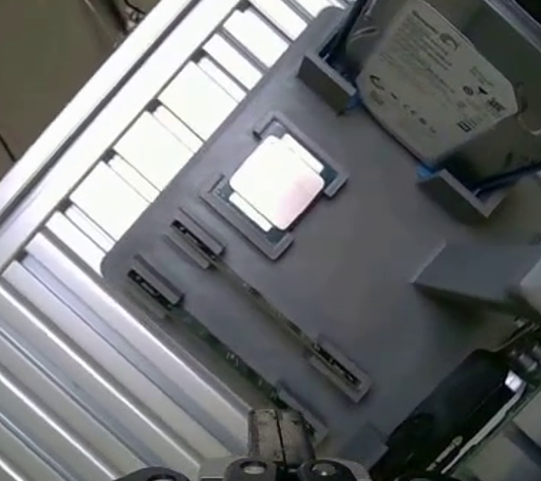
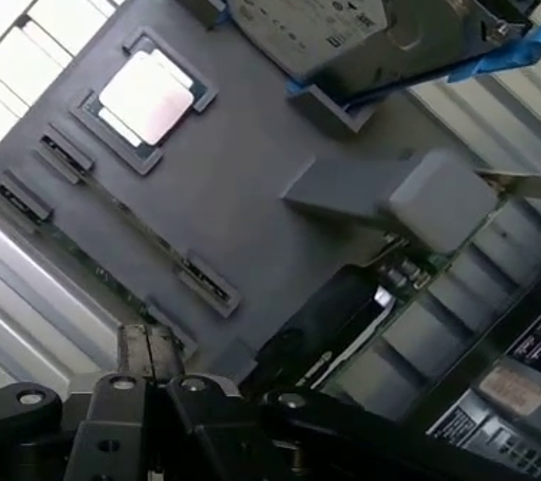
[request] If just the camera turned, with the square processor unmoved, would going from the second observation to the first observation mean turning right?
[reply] no
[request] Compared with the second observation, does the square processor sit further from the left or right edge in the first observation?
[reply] left
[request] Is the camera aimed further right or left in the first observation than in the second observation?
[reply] left
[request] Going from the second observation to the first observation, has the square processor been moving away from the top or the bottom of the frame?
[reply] the top
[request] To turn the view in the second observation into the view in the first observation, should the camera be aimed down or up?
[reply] up
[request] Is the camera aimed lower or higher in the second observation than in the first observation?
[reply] lower
